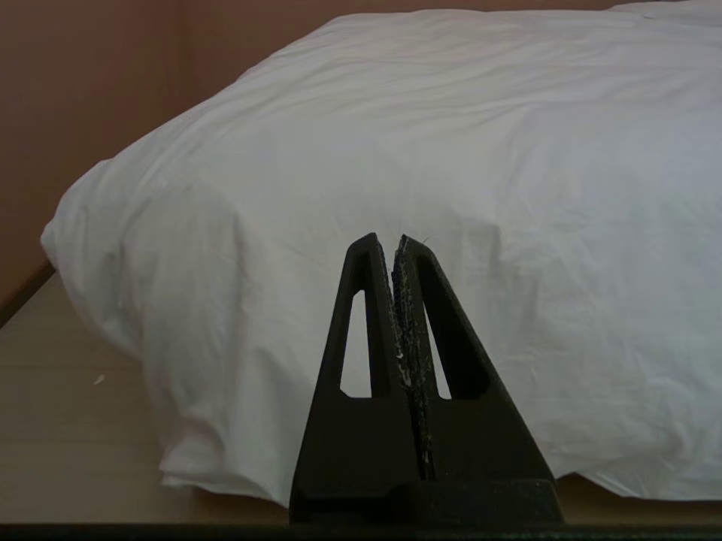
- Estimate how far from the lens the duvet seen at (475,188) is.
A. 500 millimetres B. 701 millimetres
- A
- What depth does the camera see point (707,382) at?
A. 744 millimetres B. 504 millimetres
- B
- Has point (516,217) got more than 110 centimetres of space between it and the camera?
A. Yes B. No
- B
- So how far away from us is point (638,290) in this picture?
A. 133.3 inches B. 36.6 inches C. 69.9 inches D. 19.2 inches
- D
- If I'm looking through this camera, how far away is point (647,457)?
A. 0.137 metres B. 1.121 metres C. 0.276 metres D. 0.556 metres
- D
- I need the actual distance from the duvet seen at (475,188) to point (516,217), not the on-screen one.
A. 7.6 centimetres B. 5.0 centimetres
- B
